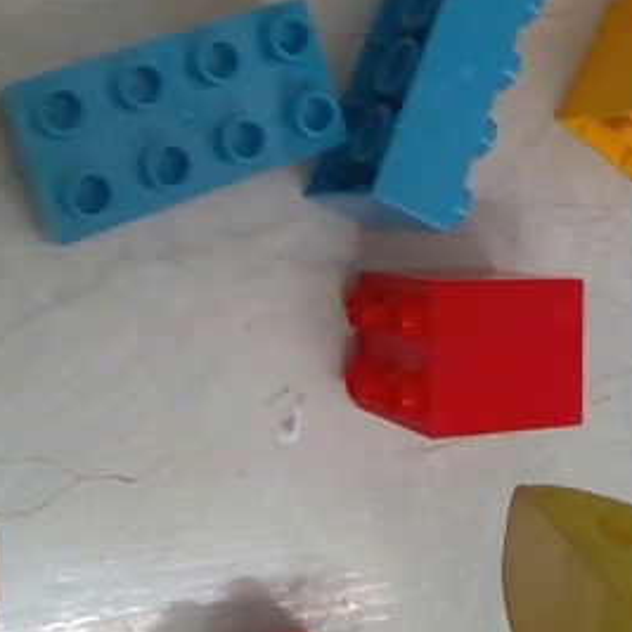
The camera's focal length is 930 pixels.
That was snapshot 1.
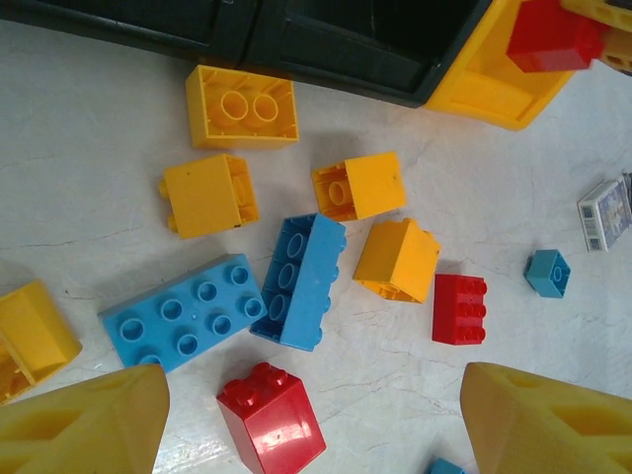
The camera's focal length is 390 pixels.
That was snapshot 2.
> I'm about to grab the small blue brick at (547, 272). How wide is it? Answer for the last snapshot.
4.0 centimetres
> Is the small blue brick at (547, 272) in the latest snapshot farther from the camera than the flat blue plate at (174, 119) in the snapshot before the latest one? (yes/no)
yes
